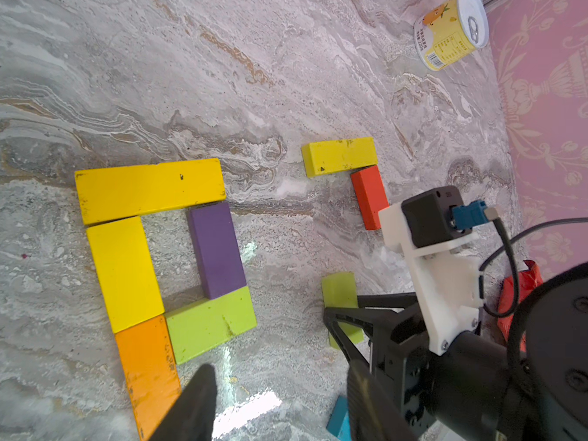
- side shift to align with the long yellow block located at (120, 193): 0.099 m to the left
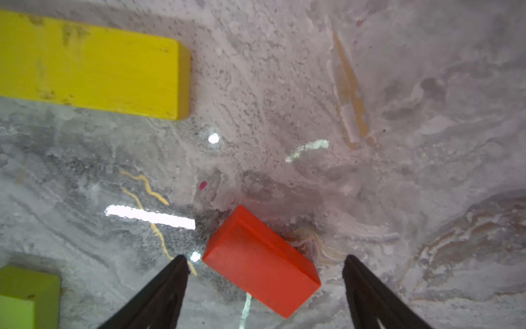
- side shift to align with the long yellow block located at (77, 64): 0.071 m to the left
